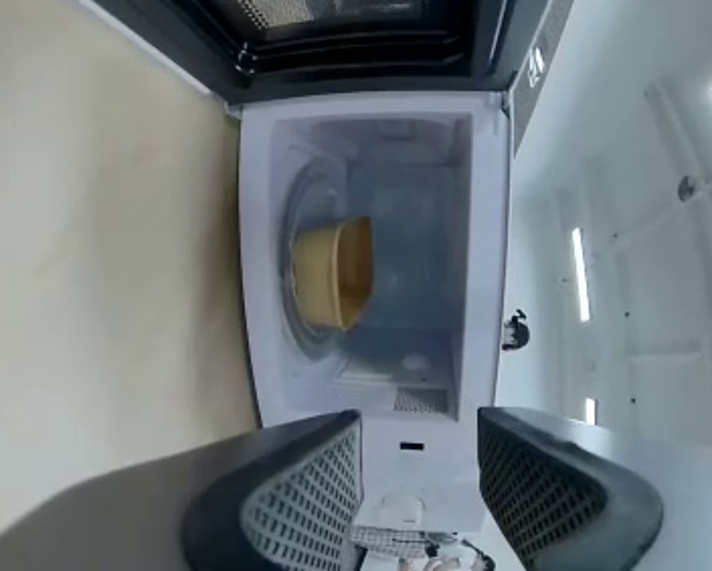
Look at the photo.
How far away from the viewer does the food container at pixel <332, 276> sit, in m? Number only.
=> 0.292
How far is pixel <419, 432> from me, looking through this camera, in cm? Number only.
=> 27.4
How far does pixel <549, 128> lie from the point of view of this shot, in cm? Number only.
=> 294.9
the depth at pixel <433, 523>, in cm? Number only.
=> 26.3
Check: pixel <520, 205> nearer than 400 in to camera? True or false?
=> True
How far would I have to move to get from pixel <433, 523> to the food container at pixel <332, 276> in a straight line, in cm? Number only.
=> 26.9
